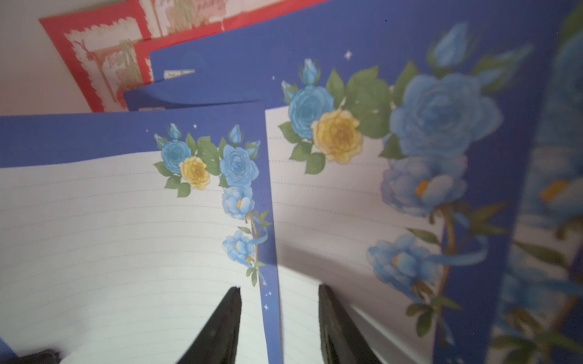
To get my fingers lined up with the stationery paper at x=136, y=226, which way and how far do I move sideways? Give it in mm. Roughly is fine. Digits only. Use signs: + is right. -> -91
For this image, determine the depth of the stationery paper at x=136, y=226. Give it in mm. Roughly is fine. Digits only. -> 127
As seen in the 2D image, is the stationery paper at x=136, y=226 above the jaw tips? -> yes
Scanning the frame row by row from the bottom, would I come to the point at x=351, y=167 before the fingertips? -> no
